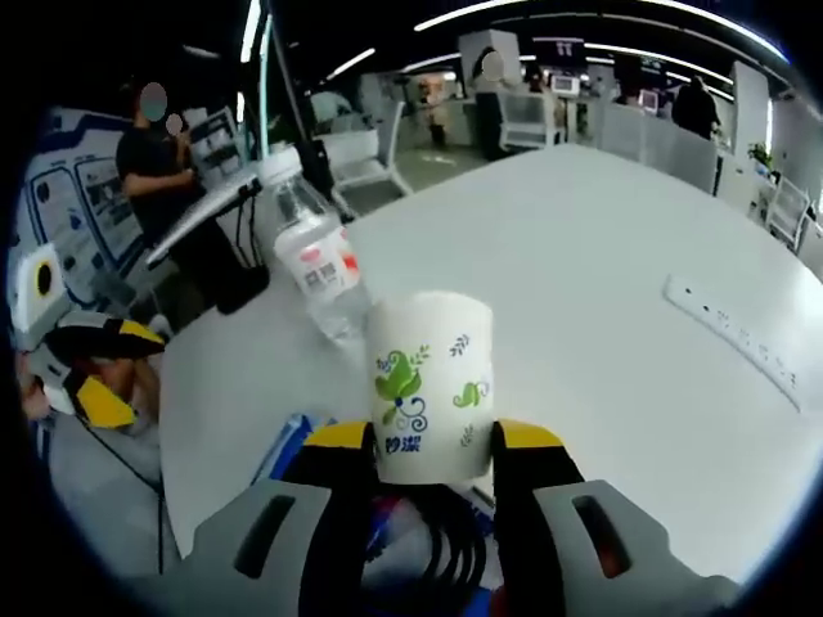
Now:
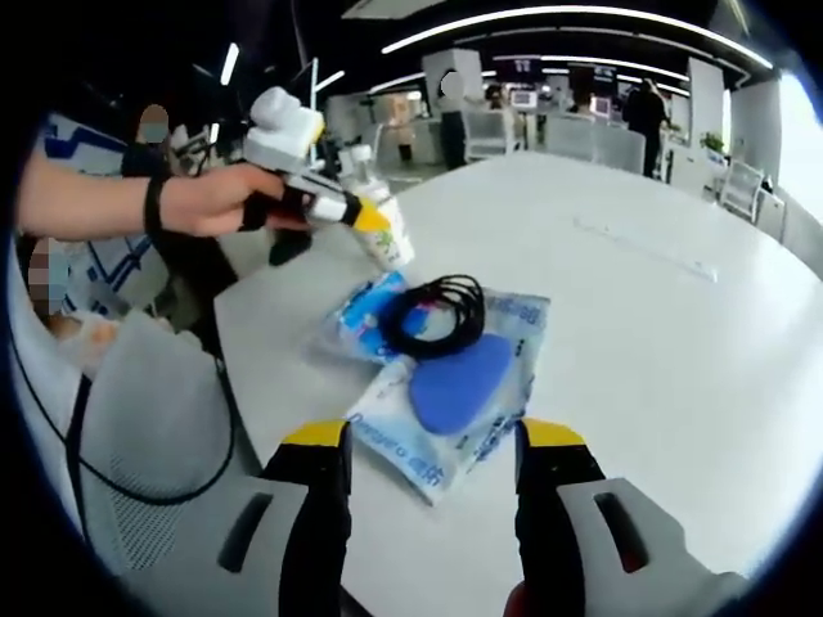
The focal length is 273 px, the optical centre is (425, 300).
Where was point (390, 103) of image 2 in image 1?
[424, 83]
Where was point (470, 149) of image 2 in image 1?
[506, 134]
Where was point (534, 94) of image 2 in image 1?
[576, 80]
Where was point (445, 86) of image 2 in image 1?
[485, 64]
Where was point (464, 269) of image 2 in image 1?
hidden
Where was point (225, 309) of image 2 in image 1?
[169, 368]
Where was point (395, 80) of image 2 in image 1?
[429, 60]
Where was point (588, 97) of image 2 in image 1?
[636, 88]
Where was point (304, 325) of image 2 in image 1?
[227, 452]
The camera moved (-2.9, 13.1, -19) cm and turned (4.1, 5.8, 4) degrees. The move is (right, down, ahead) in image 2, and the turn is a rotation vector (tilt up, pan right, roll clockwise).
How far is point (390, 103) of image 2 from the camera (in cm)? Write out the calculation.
Match in image 1: (424, 83)
Lens distortion: too large to triangulate
Depth by eye ≈ 388.4 cm
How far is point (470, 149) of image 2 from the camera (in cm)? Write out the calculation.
Match in image 1: (506, 134)
Lens distortion: too large to triangulate
Depth by eye ≈ 242.6 cm
